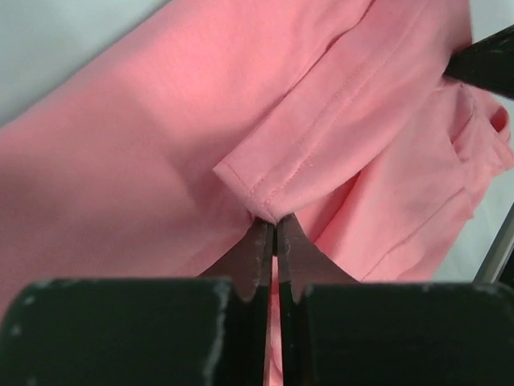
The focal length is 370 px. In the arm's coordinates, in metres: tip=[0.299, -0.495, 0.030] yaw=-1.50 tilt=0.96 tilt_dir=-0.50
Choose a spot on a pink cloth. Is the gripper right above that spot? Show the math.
Pink cloth: pixel (283, 90)
Going straight down, the gripper lands at: (260, 211)
Offset right in the picture ≈ 0.011 m
Offset up in the picture ≈ 0.051 m
Picture right, in the arm's axes = (cos(yaw), sin(yaw)) = (cos(-1.50), sin(-1.50)) = (0.071, -0.997)
Picture up, in the arm's axes = (-sin(yaw), cos(yaw)) = (0.997, 0.071)
Move = offset right × picture right + offset up × picture up = 0.011 × (0.071, -0.997) + 0.051 × (0.997, 0.071) = (0.052, -0.007) m
New position = tip + move = (0.299, -0.495) + (0.052, -0.007) = (0.351, -0.502) m
Length of the move = √(0.052² + (-0.007)²) = 0.052 m
Lined up (within 0.02 m)? 0.052 ≥ 0.02, so no
